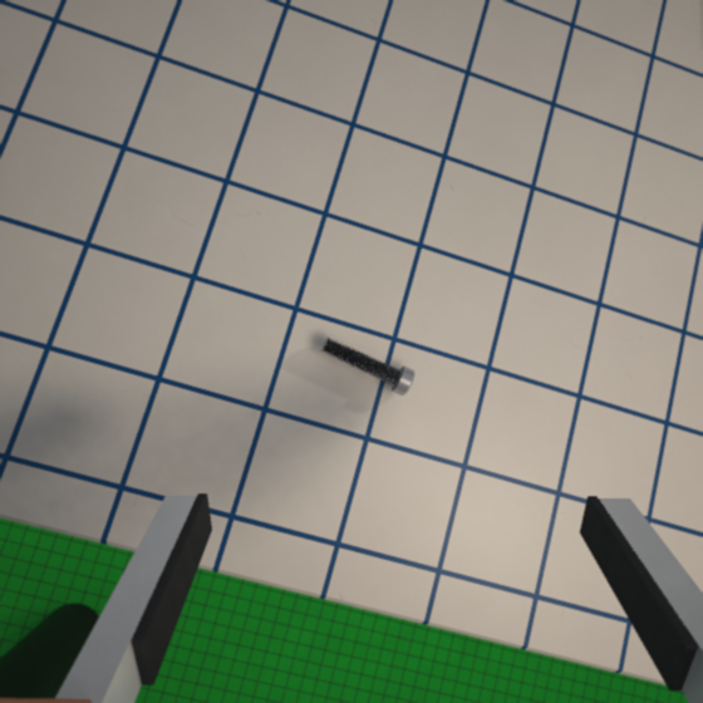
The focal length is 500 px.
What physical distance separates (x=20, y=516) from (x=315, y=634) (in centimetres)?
73.2

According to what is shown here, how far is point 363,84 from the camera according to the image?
238 mm

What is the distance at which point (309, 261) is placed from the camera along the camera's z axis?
0.739ft

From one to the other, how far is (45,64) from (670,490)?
0.343 metres

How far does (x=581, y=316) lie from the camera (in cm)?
24.0

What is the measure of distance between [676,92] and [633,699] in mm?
1010

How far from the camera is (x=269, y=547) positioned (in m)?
0.209

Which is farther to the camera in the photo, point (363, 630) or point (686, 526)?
point (363, 630)

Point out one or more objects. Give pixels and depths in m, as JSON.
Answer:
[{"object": "bolt", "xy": [372, 365], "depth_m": 0.215}]

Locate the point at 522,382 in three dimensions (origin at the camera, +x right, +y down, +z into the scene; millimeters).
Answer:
(80, 14, 233)

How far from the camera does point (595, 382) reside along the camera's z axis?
0.237 metres

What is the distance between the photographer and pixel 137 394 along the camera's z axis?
0.209 meters

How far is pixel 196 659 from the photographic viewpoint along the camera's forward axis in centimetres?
78.4

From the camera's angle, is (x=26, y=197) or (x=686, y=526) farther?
(x=686, y=526)

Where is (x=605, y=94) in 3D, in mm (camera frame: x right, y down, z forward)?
(130, -131, 256)

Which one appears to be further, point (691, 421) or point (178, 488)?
point (691, 421)

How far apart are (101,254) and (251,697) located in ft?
2.698

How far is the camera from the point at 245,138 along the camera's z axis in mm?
228
